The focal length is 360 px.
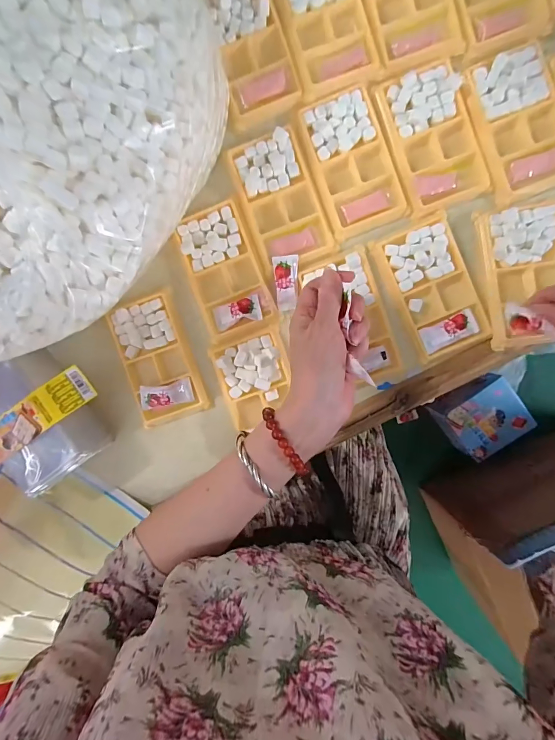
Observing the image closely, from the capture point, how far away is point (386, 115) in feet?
1.12

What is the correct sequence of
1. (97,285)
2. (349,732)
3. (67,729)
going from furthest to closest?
(97,285)
(67,729)
(349,732)

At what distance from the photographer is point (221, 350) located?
1.242 ft

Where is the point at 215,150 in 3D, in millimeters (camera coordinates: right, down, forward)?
(-61, -215, 341)

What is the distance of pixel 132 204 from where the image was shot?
11.04 inches

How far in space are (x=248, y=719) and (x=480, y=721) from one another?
0.377 ft

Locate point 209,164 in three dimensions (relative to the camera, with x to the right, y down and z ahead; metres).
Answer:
(-0.066, -0.198, 0.336)

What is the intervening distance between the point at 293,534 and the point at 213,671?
7.52 inches

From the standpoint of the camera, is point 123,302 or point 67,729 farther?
point 123,302

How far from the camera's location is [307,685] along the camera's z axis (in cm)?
20.0

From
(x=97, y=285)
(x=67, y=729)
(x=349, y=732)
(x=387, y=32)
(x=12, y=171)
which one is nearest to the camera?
(x=349, y=732)

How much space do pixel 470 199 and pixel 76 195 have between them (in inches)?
14.04

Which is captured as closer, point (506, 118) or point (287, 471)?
point (287, 471)

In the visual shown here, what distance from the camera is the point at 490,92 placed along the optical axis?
334 mm

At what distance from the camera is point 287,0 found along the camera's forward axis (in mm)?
333

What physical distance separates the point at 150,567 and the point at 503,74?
52.9cm

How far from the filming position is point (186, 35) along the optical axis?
10.28 inches

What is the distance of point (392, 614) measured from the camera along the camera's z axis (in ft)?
0.81

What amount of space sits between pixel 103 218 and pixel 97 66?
0.10 meters

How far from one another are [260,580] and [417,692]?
0.352ft

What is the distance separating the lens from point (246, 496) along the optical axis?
0.28 m

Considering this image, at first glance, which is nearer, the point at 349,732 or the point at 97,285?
the point at 349,732

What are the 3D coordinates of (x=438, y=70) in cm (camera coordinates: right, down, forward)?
(15.2, -28.5, 33.3)
